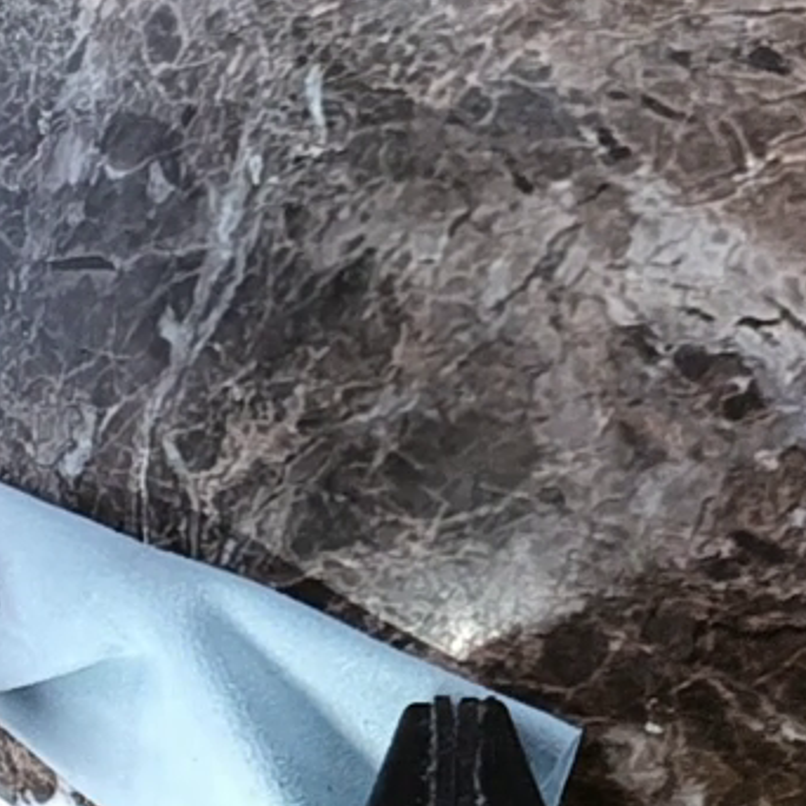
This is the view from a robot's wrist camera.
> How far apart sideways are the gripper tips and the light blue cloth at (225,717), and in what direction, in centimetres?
Left 4 centimetres
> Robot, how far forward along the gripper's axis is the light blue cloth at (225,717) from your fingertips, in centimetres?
1 centimetre
